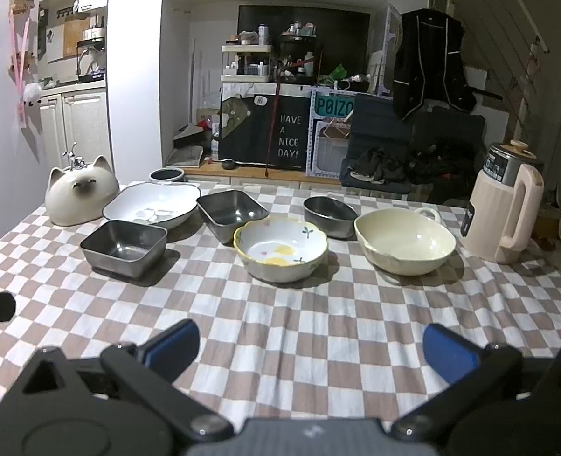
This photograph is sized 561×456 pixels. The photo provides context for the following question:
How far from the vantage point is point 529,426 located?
1.68 inches

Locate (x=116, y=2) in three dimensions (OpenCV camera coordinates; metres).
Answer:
(-1.144, -1.522, 1.778)

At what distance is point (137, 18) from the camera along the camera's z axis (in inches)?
72.28

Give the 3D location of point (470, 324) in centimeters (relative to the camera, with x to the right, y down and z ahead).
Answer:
(26.3, 13.3, 41.5)

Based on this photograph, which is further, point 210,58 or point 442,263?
point 210,58

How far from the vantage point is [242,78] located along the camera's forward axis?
210.9cm

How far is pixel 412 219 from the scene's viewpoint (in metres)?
0.612

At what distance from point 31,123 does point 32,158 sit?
14.2 centimetres

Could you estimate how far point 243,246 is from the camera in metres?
0.543

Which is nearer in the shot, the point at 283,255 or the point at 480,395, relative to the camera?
the point at 480,395

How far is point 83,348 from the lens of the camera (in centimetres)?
35.4

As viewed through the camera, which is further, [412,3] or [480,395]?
[412,3]

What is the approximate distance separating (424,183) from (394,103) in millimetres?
512

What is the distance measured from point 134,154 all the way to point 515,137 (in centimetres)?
272.8

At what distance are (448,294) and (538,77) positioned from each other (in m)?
2.511

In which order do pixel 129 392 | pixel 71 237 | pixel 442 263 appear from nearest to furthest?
pixel 129 392
pixel 442 263
pixel 71 237

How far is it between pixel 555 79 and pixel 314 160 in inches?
80.91

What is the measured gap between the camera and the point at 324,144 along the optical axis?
85.66 inches

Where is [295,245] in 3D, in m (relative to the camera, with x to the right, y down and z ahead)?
(0.024, 0.028, 0.567)

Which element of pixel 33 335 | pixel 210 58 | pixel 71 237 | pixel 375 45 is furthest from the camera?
pixel 210 58

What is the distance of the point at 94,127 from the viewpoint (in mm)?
2231

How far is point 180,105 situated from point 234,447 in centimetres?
268.7

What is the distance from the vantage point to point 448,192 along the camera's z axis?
5.880 feet
